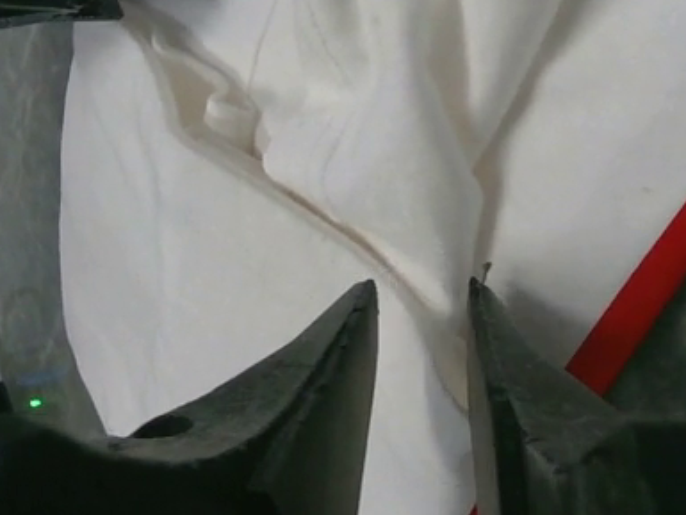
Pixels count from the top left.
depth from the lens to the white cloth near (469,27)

About 14 cm.

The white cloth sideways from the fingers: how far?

1 cm to the right.

